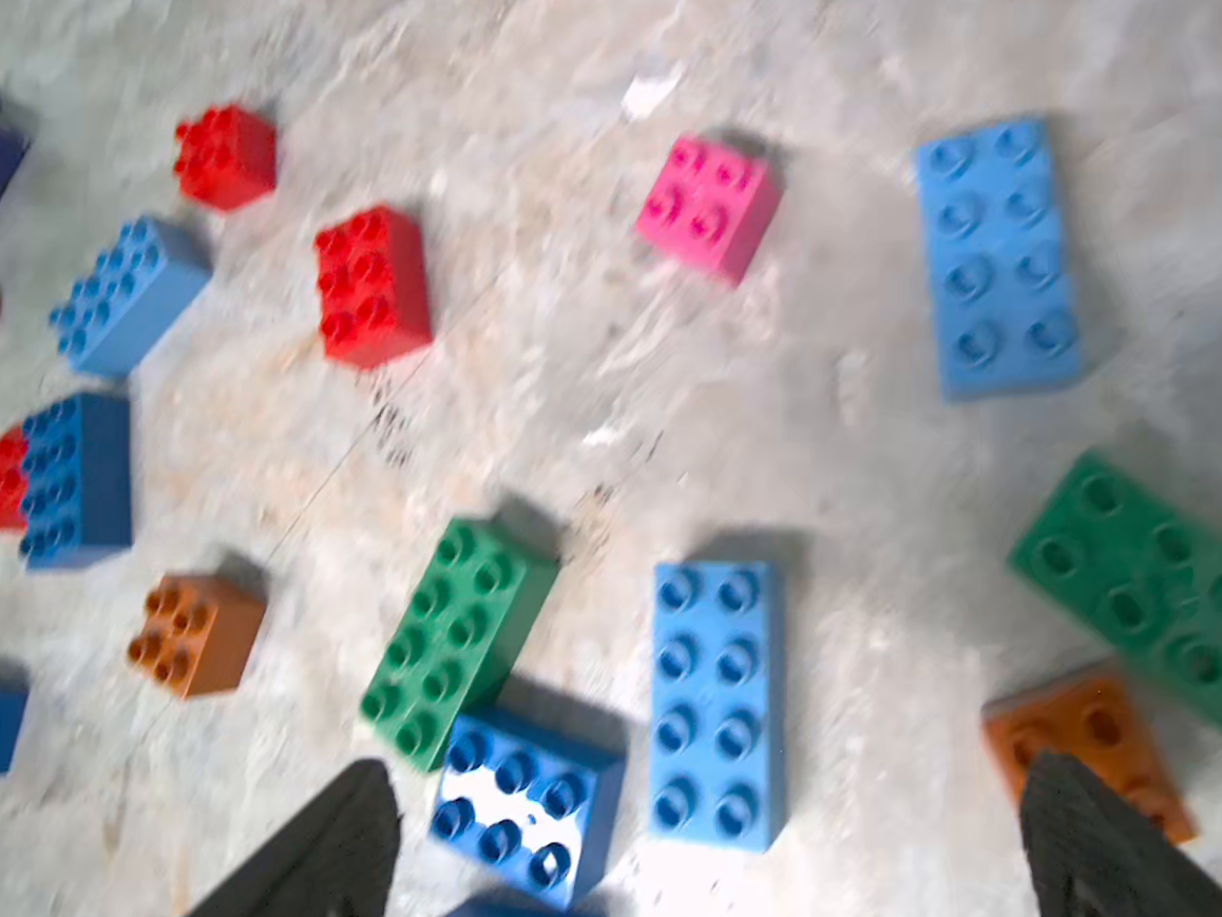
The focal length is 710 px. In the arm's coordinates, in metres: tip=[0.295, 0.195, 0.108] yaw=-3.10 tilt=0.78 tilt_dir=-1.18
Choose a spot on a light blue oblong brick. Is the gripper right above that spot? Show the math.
Light blue oblong brick: pixel (715, 706)
Going straight down, the gripper lands at: (819, 697)
Error right in the image ≈ -0.023 m
Error up in the image ≈ 0.000 m
Image right, in the arm's axes = (cos(yaw), sin(yaw)) = (cos(-3.10), sin(-3.10)) = (-0.999, -0.042)
Image up, in the arm's axes = (-sin(yaw), cos(yaw)) = (0.042, -0.999)
Move = error right * image right + error up * image up = -0.023 * (-0.999, -0.042) + 0.000 * (0.042, -0.999) = (0.023, 0.001) m
New position = tip + move = (0.295, 0.195) + (0.023, 0.001) = (0.318, 0.196) m
Distance to move = sqrt(0.023^2 + 0.001^2) = 0.023 m
Lined up (within 0.02 m)? 0.023 >= 0.02, so no
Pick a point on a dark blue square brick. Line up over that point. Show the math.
Dark blue square brick: pixel (521, 797)
Going straight down, the gripper lands at: (819, 697)
Error right in the image ≈ -0.079 m
Error up in the image ≈ -0.025 m
Image right, in the arm's axes = (cos(yaw), sin(yaw)) = (cos(-3.10), sin(-3.10)) = (-0.999, -0.042)
Image up, in the arm's axes = (-sin(yaw), cos(yaw)) = (0.042, -0.999)
Move = error right * image right + error up * image up = -0.079 * (-0.999, -0.042) + (-0.025) * (0.042, -0.999) = (0.078, 0.028) m
New position = tip + move = (0.295, 0.195) + (0.078, 0.028) = (0.373, 0.223) m
Distance to move = sqrt(0.078^2 + 0.028^2) = 0.083 m
Already lined up (within 0.02 m)? 0.083 >= 0.02, so no
